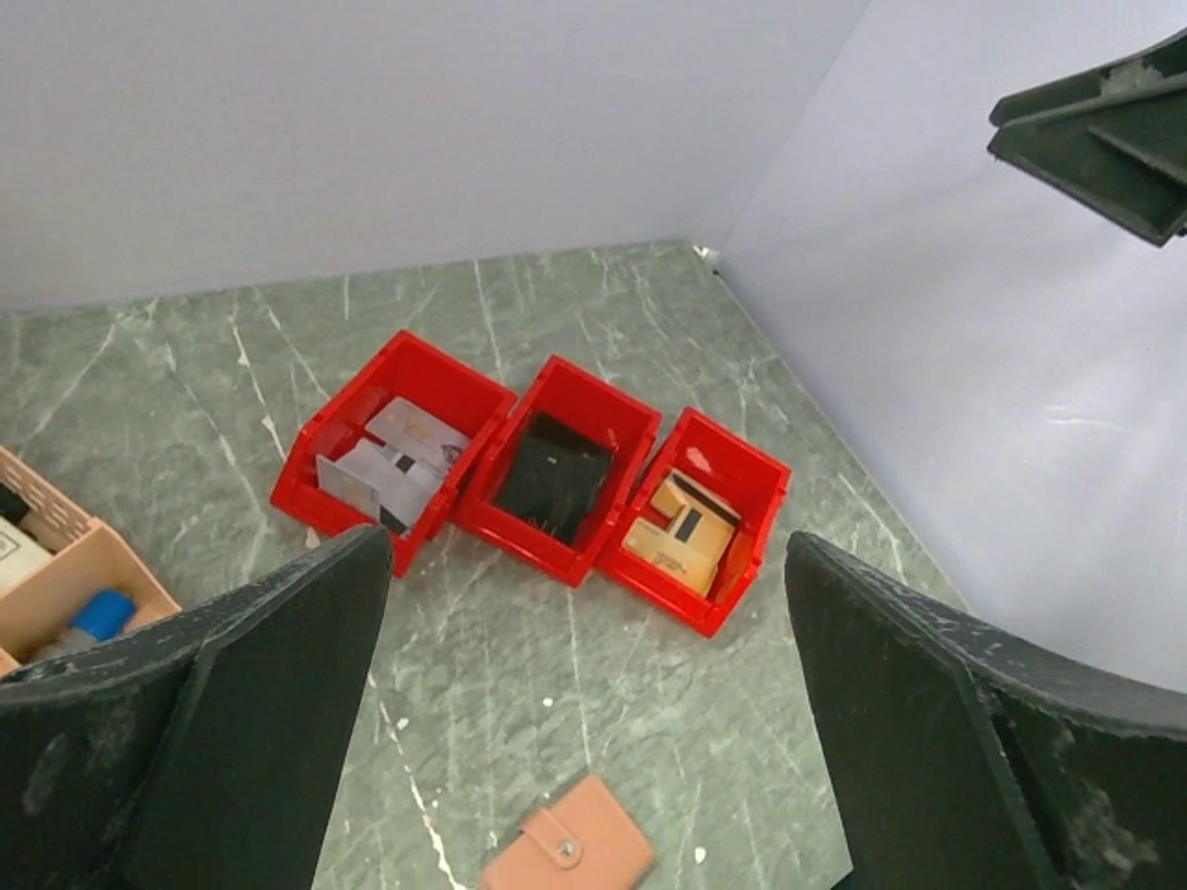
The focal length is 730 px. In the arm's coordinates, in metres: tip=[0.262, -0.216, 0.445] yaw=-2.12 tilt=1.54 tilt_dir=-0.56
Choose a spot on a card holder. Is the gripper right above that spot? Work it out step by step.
Card holder: at (575, 844)
Where the gripper would land: (377, 862)
Offset right in the picture ≈ 0.130 m
Offset up in the picture ≈ 0.016 m
Picture right, in the arm's axes = (cos(yaw), sin(yaw)) = (cos(-2.12), sin(-2.12)) = (-0.522, -0.853)
Picture up, in the arm's axes = (-sin(yaw), cos(yaw)) = (0.853, -0.522)
Move = offset right × picture right + offset up × picture up = 0.130 × (-0.522, -0.853) + 0.016 × (0.853, -0.522) = (-0.054, -0.119) m
Goal = tip + move = (0.262, -0.216) + (-0.054, -0.119) = (0.208, -0.335) m
Length of the move = √((-0.054)² + (-0.119)²) = 0.131 m
Lined up (within 0.02 m)? 0.131 ≥ 0.02, so no
